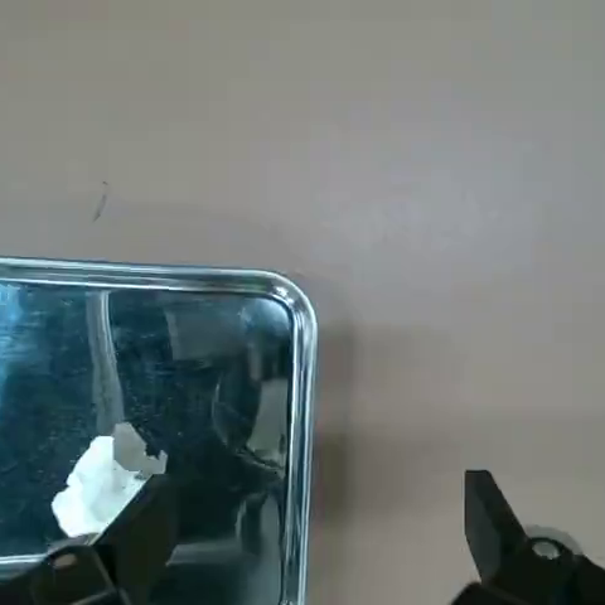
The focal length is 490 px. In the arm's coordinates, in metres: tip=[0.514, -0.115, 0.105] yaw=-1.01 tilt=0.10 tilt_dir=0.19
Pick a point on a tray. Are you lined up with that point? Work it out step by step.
Tray: pixel (66, 349)
Spot straight below the gripper: (329, 403)
Error right in the image: about -0.132 m
Error up in the image: about 0.032 m
Image right, in the arm's axes = (cos(yaw), sin(yaw)) = (cos(-1.01), sin(-1.01)) = (0.532, -0.847)
Image up, in the arm's axes = (-sin(yaw), cos(yaw)) = (0.847, 0.532)
Move = error right * image right + error up * image up = -0.132 * (0.532, -0.847) + 0.032 * (0.847, 0.532) = (-0.043, 0.129) m
Target = tip + move = (0.514, -0.115) + (-0.043, 0.129) = (0.471, 0.014) m
Distance to move = sqrt((-0.043)^2 + 0.129^2) = 0.136 m
Lined up (within 0.02 m)? 0.136 >= 0.02, so no
